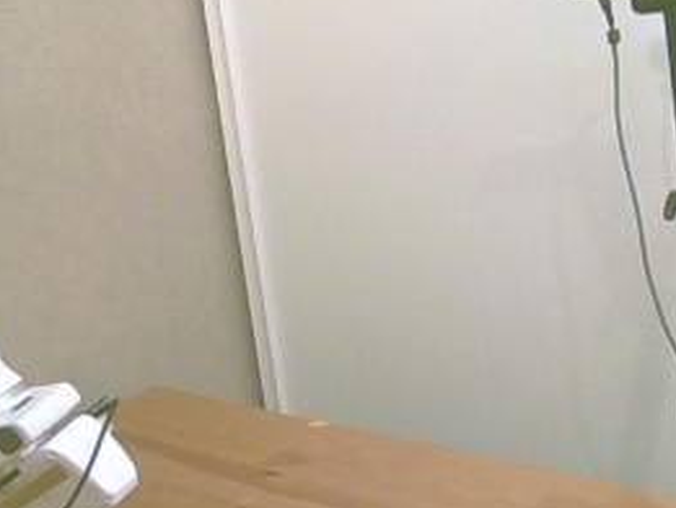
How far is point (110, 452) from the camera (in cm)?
82.4
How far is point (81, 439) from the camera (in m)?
0.817
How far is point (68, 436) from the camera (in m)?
0.814
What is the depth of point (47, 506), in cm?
86.2
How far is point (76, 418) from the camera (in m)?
0.832
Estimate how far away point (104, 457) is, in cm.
81.9
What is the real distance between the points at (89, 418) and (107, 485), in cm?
5.9
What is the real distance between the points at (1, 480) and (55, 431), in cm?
8.7
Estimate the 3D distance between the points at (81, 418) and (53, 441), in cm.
3.3
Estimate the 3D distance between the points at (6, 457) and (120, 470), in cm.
9.4
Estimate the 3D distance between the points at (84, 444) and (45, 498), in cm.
8.0
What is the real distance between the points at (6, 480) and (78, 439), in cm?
8.8
